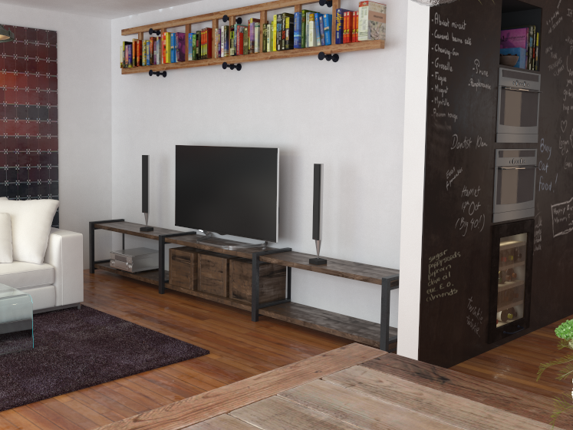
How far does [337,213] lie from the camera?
4.89m

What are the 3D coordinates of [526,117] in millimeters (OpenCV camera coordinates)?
(1588, -650, 4580)

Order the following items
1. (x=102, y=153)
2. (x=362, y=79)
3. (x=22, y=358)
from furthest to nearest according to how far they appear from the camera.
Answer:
(x=102, y=153)
(x=362, y=79)
(x=22, y=358)

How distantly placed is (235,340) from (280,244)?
102 centimetres

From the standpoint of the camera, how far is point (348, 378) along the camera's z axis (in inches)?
70.4

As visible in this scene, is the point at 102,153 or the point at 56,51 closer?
the point at 56,51

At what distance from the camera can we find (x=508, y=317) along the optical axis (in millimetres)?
4628

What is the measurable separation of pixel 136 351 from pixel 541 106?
10.4ft

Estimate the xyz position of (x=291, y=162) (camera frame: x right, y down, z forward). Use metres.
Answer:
(0.04, -0.40, 5.16)

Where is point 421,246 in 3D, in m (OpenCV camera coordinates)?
(0.74, 0.17, 3.80)

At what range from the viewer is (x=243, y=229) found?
5297 millimetres

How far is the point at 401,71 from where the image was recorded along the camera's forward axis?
4437mm

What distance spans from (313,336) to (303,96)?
1.74 meters

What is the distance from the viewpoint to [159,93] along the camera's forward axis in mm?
6238

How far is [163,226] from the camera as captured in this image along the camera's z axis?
20.8ft

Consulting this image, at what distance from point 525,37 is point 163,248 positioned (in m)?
3.23

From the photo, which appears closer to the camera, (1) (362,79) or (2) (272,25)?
(1) (362,79)

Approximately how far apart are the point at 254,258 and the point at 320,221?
612mm

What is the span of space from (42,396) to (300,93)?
110 inches

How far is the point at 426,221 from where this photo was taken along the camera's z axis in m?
3.81

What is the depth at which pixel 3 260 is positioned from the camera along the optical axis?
190 inches

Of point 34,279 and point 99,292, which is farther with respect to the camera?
point 99,292

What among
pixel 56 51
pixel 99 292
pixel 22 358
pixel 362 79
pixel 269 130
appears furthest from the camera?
pixel 56 51
